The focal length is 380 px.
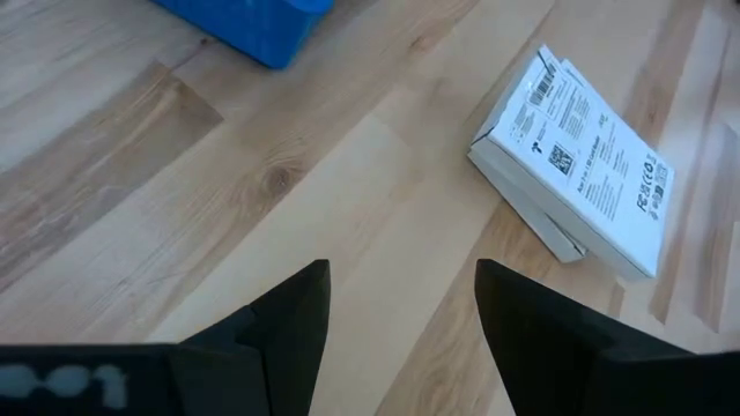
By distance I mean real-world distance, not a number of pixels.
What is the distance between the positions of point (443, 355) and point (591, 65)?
263 millimetres

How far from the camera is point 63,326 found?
0.405 feet

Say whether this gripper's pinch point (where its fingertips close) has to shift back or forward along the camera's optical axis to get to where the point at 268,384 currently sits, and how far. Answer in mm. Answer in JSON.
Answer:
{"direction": "back", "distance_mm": 48}

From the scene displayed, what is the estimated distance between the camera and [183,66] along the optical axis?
6.64 inches

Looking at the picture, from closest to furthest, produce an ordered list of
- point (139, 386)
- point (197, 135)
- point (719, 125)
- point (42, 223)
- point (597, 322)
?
point (139, 386) → point (597, 322) → point (42, 223) → point (197, 135) → point (719, 125)

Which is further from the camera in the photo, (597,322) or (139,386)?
(597,322)

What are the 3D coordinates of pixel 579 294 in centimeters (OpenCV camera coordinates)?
(11.8, 4.7, 21.2)

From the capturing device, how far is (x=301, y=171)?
174 mm

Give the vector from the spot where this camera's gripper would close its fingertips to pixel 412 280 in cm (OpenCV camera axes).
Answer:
(0.8, 1.3, 6.7)

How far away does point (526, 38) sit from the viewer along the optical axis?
27.4cm

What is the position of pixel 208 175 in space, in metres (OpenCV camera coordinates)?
(-0.069, -0.016, 0.157)

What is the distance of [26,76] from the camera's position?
0.14 metres

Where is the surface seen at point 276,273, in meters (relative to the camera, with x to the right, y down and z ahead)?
(-0.040, 0.025, 0.155)

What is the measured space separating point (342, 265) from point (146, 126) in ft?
0.33

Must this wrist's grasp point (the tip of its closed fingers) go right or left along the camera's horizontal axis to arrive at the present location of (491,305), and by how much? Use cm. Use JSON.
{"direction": "right", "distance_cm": 2.0}

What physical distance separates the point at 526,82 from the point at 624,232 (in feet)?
0.31

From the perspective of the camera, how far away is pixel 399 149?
19.8 centimetres

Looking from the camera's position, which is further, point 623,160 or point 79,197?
point 623,160

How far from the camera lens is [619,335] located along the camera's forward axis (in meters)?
0.06

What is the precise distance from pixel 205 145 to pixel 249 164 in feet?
0.07

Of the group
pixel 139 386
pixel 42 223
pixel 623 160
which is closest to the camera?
pixel 139 386

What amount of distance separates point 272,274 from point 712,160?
376 mm

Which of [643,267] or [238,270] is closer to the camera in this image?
[238,270]

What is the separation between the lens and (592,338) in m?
0.06

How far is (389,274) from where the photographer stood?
0.17m

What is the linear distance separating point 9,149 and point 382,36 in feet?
0.59

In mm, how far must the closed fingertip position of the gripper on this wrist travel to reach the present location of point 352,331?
61
